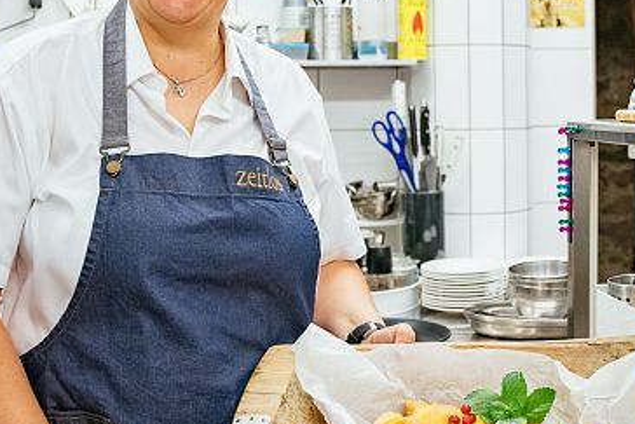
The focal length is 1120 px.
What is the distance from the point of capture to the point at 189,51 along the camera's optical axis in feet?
5.58

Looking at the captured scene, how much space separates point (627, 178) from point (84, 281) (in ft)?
18.7

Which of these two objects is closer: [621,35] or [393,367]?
[393,367]

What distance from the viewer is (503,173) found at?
129 inches

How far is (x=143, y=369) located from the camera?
1.59 m

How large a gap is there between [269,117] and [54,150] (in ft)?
1.08

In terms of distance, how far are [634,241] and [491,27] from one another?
4.07 meters

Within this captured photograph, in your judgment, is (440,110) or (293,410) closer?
(293,410)

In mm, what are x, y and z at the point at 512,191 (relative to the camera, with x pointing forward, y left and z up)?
(3313, -582, 62)

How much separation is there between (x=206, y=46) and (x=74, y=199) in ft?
1.05

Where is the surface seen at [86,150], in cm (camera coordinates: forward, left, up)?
(161, 32, 9)

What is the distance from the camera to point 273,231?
1.67m

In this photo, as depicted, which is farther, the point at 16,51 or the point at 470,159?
the point at 470,159

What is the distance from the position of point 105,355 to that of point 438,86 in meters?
1.86

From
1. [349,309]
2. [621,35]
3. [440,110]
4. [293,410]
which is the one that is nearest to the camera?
[293,410]

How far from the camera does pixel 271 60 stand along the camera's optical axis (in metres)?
1.83

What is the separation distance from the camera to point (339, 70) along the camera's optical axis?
133 inches

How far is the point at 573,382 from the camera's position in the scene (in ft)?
5.16

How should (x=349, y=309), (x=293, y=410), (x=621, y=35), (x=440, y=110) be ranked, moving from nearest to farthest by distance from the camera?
(x=293, y=410) < (x=349, y=309) < (x=440, y=110) < (x=621, y=35)

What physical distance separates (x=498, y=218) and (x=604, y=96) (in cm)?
398

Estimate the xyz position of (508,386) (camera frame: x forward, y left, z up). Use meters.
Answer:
(1.47, -0.25, -0.23)

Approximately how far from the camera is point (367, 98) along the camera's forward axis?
3.40 meters

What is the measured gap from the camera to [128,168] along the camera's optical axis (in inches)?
63.5
